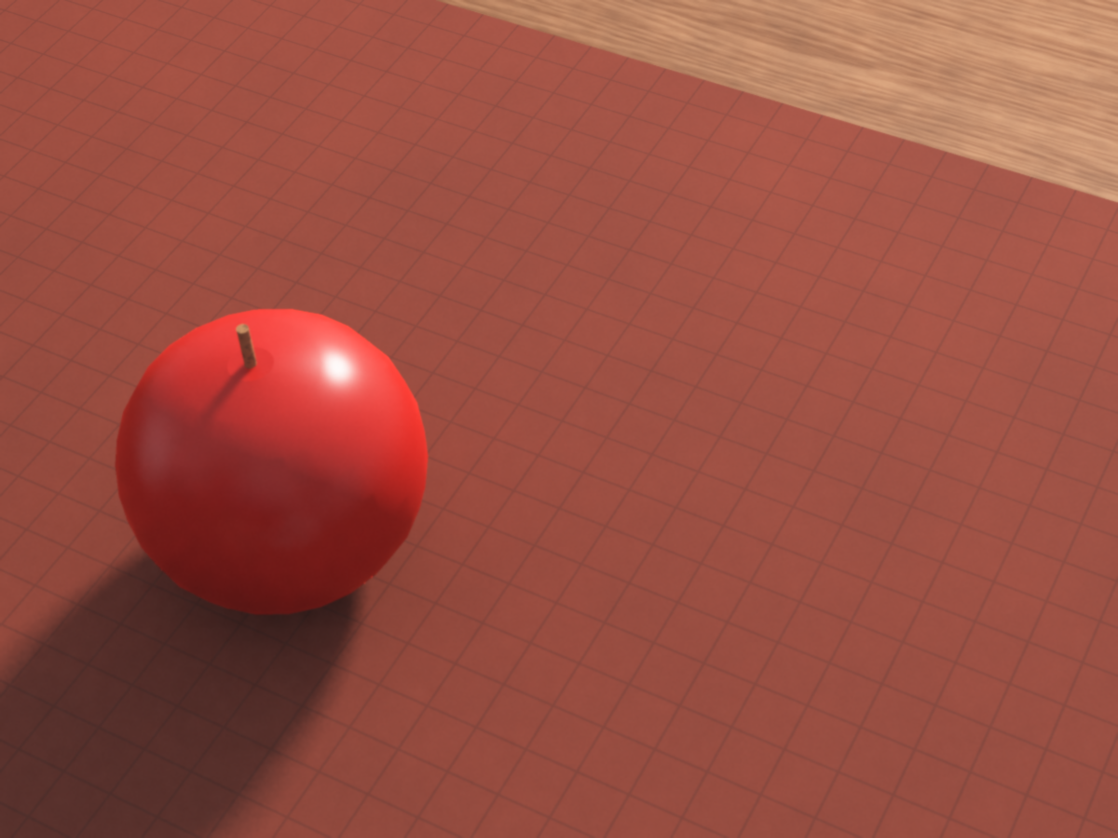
point (1074, 428) distance from lens (mm):
445
measured distance point (362, 345) to point (1074, 428) (mm):
166
point (634, 583) camera range (mm):
421
point (281, 335) camera distance (mm):
392
point (196, 347) depth value (mm):
392
distance point (330, 579) to point (304, 327) (mm):
52
point (362, 345) z-depth (mm):
401
point (330, 579) depth estimate (mm):
391
